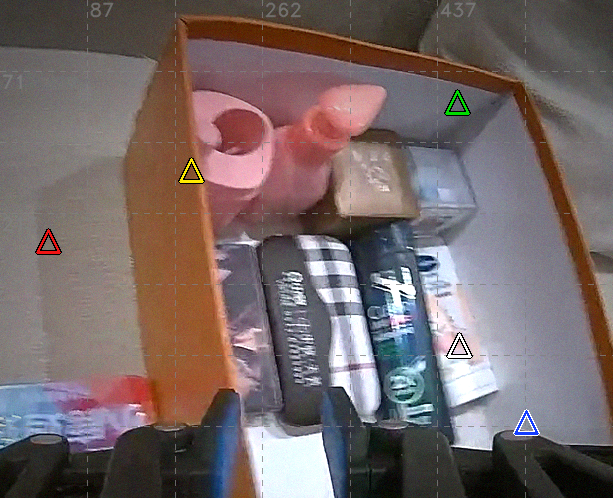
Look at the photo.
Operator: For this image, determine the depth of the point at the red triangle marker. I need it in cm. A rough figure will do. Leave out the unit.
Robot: 28
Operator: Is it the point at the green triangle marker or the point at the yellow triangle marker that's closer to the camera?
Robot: point at the yellow triangle marker
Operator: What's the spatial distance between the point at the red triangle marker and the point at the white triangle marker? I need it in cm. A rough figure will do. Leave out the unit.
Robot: 26
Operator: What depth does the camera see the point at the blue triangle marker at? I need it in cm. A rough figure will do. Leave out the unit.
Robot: 33
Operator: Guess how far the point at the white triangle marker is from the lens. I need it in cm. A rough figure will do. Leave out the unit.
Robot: 36
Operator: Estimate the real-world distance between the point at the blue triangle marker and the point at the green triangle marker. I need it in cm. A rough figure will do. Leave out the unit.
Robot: 20
